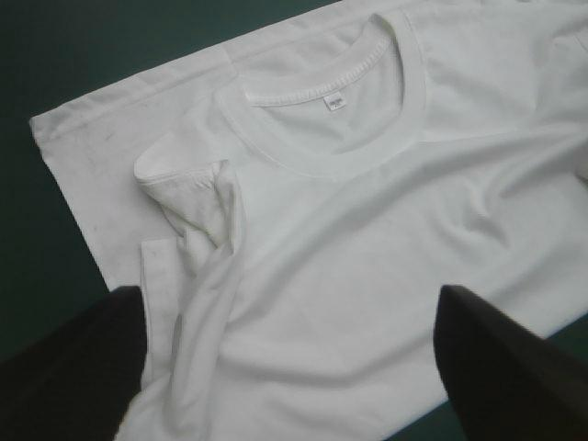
Which one is less deep in the scene, the surface at x=71, y=266 or the surface at x=118, y=346?
The surface at x=118, y=346
Who's closer to the camera, the small label at x=337, y=100 or the surface at x=523, y=360?
The surface at x=523, y=360
What's the depth of the surface at x=370, y=403 in this frame?
34 cm
which one is more distant the surface at x=537, y=344 or the surface at x=411, y=168
The surface at x=411, y=168
Along the viewing direction, how far away is the surface at x=327, y=24?
41 cm
Measure the straight-line distance from the surface at x=411, y=168 to the small label at x=337, y=100.
9 cm
how far is the surface at x=71, y=266 from the surface at x=523, y=360 in real life
34 cm
